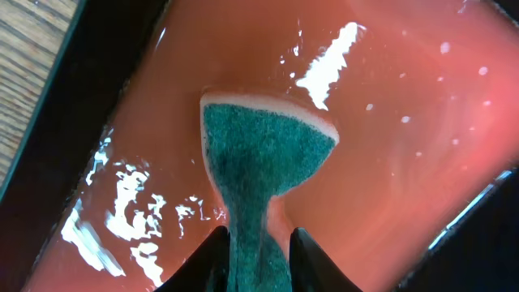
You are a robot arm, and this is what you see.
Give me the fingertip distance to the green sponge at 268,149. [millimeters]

37

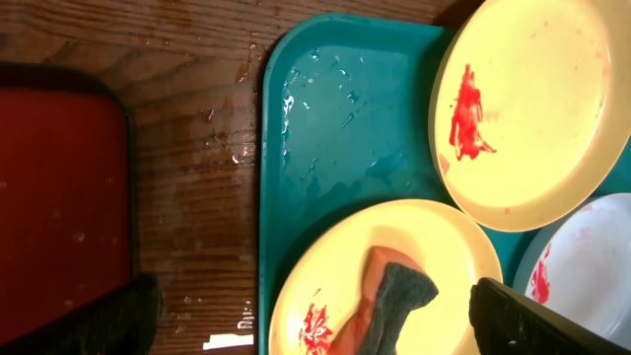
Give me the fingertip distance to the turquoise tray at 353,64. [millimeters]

163

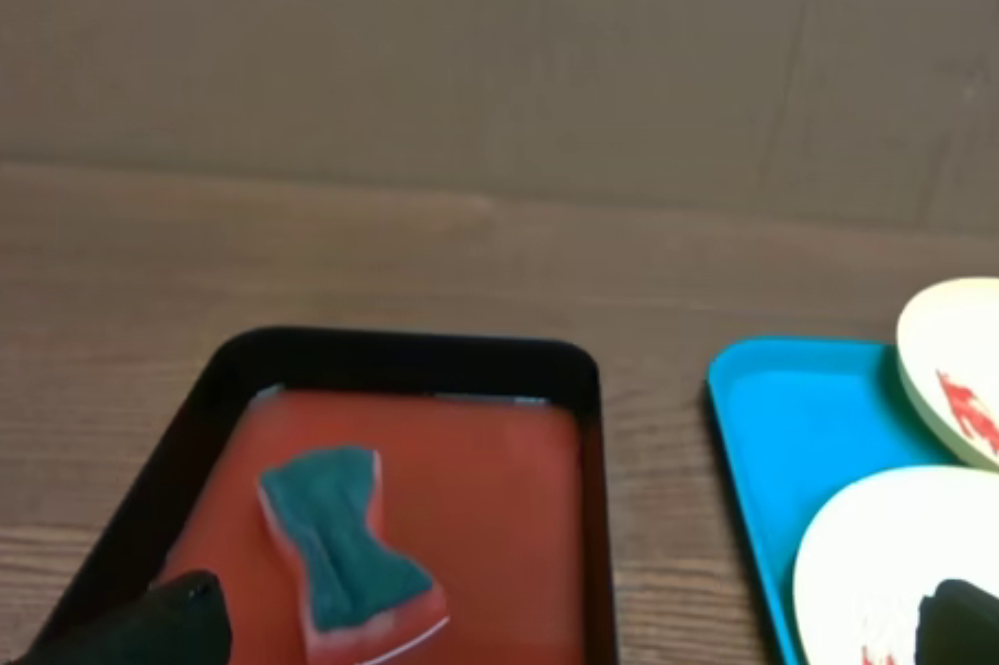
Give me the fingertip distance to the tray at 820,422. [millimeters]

330

